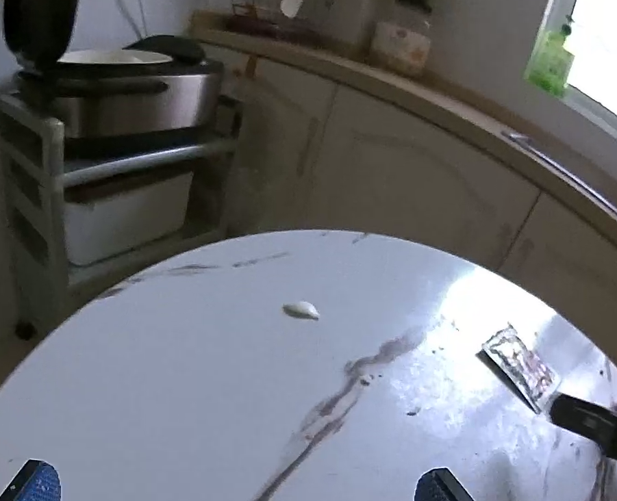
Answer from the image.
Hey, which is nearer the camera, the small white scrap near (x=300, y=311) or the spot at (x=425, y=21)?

small white scrap near (x=300, y=311)

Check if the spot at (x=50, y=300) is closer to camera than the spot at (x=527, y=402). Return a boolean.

False

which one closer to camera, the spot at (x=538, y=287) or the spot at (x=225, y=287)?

spot at (x=225, y=287)

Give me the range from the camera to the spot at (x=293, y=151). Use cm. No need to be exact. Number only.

91

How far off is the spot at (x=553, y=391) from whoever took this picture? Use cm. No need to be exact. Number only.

30

